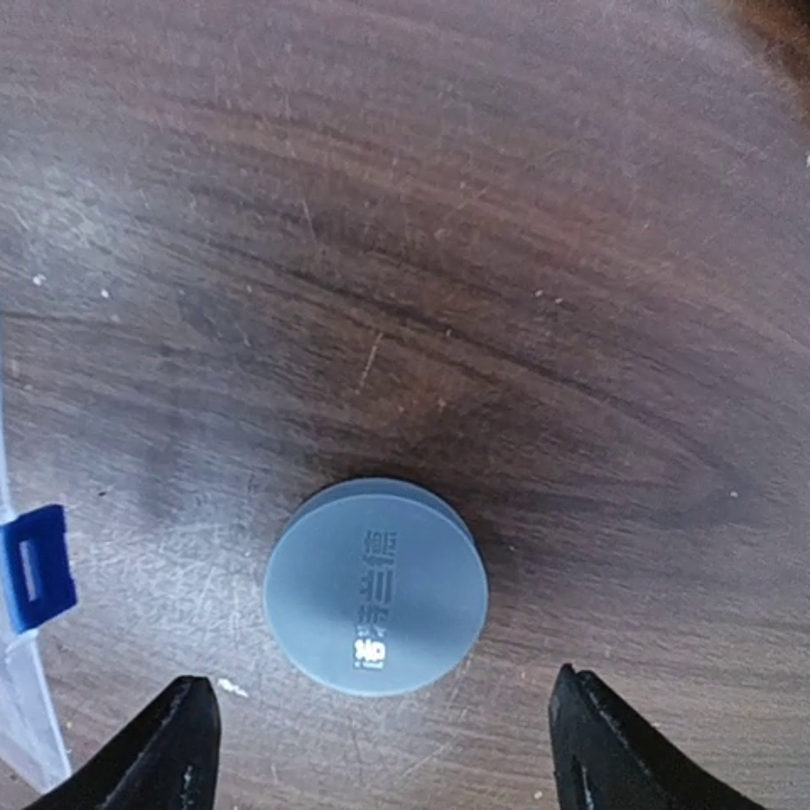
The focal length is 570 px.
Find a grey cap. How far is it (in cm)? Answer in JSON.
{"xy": [377, 583], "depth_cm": 12.1}
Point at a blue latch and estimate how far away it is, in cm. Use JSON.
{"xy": [34, 567], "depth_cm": 10.6}
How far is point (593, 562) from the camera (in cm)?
13.9
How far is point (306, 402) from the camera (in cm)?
13.7
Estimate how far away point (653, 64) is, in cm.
12.9
